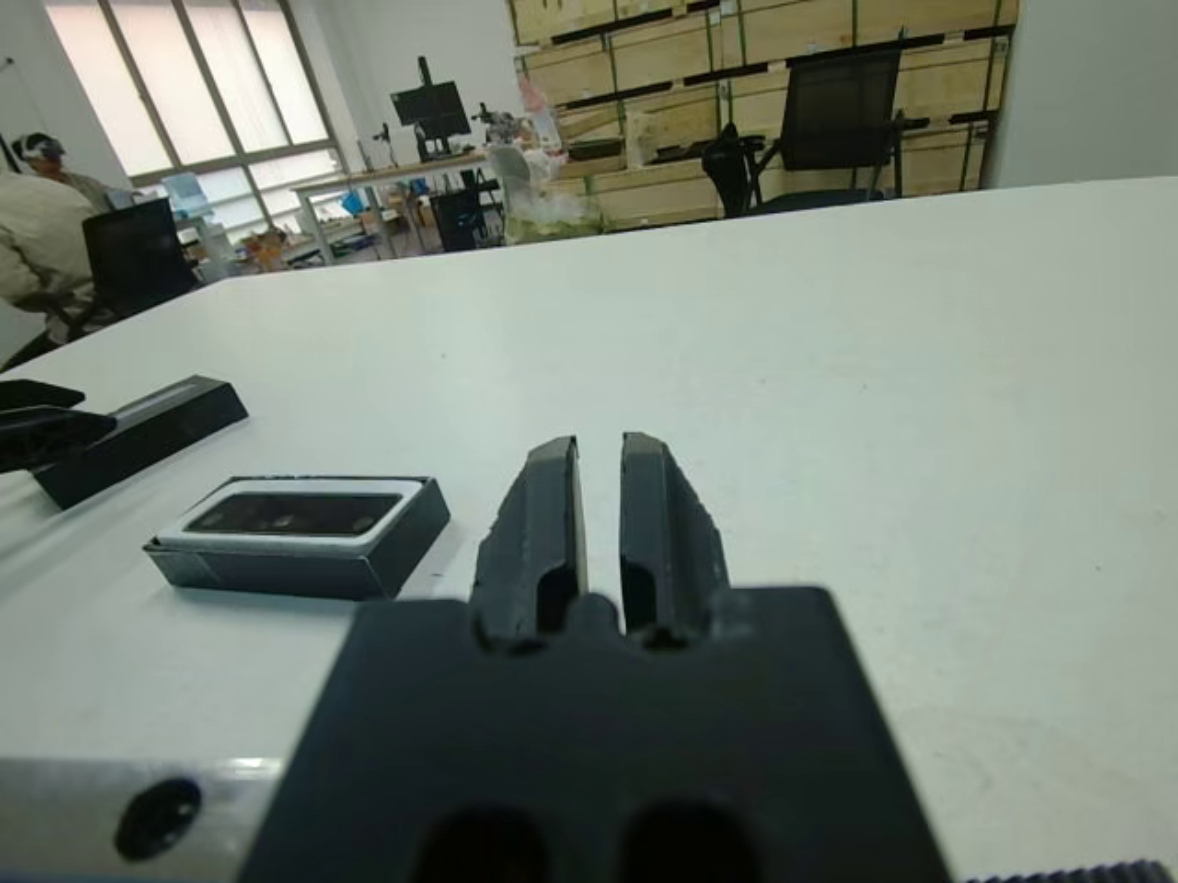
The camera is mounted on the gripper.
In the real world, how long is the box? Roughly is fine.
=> 11 cm.
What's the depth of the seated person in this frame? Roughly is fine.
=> 184 cm.
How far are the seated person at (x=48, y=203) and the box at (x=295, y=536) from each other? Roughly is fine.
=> 266 cm.
